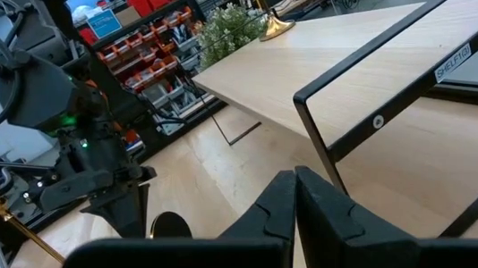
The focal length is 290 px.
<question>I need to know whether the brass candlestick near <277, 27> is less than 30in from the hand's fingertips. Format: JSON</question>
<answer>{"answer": true}</answer>
